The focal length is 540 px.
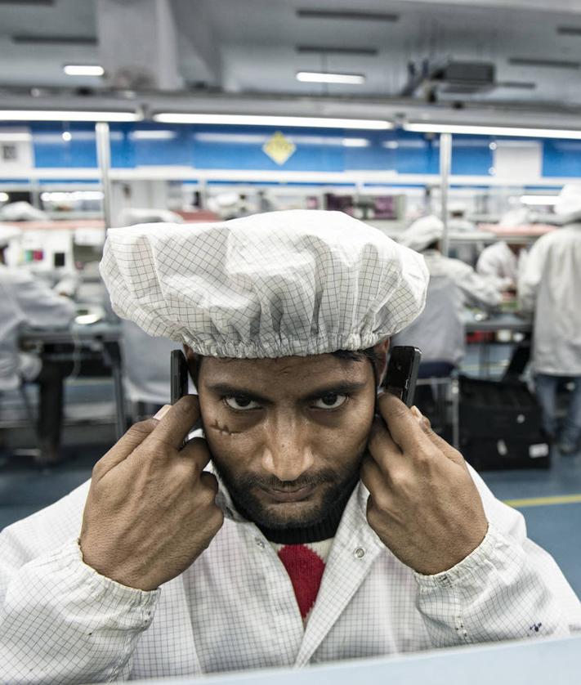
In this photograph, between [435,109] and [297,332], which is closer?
[297,332]

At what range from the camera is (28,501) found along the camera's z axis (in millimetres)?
3381

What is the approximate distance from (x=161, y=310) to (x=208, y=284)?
96 millimetres

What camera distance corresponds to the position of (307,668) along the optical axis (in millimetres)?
446

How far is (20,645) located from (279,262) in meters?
0.65

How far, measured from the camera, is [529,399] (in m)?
3.86

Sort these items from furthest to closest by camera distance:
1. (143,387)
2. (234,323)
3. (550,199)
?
(550,199) > (143,387) > (234,323)

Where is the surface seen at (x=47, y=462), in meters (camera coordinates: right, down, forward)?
(-1.80, 0.89, 3.98)

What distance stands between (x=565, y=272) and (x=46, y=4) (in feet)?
20.6

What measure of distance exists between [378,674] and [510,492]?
3.46m

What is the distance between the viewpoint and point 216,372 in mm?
880

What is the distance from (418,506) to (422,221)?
12.1 ft

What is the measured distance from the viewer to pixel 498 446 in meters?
3.84

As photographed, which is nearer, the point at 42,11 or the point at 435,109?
the point at 435,109

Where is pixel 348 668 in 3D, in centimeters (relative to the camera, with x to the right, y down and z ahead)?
(5, 27, 45)

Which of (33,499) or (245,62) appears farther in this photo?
(245,62)

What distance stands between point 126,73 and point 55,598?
4895 mm

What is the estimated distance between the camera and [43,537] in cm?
101

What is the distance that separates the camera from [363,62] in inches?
326

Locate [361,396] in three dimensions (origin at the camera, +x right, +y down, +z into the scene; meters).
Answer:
(0.12, 0.09, 0.90)

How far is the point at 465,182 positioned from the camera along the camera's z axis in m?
7.30

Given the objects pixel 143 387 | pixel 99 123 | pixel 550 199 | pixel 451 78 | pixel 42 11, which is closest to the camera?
pixel 143 387

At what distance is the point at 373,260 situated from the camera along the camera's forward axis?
0.79 m
